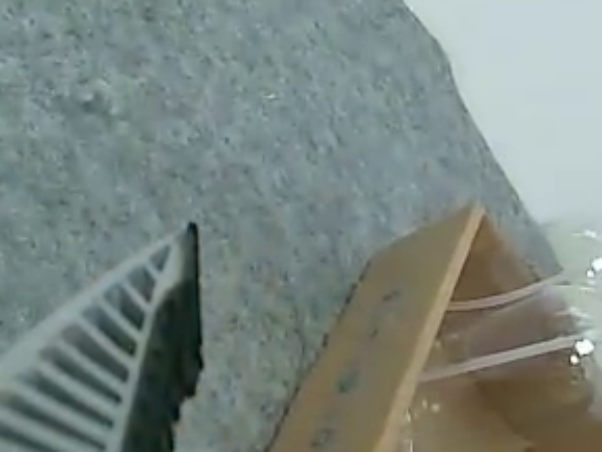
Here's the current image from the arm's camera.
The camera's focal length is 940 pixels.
(1) Depth of pixel (325, 142) from the viewer?
(A) 76.8 cm (B) 37.3 cm
Solution: (B)
(2) In the actual world, pixel (184, 48) is how far from pixel (53, 267)?
(A) 20.9 cm (B) 3.0 cm (C) 10.9 cm (D) 5.7 cm
Solution: (C)
(3) How distant is pixel (273, 167) from pixel (455, 5)?
(A) 40.2 cm (B) 21.0 cm
Solution: (B)
(4) How far into the scene is pixel (57, 101), counting from the camera?
(A) 27.1 cm (B) 44.5 cm
Solution: (A)
(5) How far does pixel (53, 267) lie from the point of view of this shot?
(A) 14.4 cm (B) 4.9 cm (C) 8.4 cm (D) 24.7 cm
Solution: (D)
(6) i need the depth for pixel (273, 167)
(A) 15.5 cm (B) 34.1 cm
Solution: (B)
(7) Range to pixel (455, 5)?
(A) 50.0 cm (B) 76.2 cm (C) 32.9 cm
Solution: (A)
(8) Pixel (7, 119) nearer to the lens than pixel (184, 48)?
(A) No (B) Yes
Solution: (B)
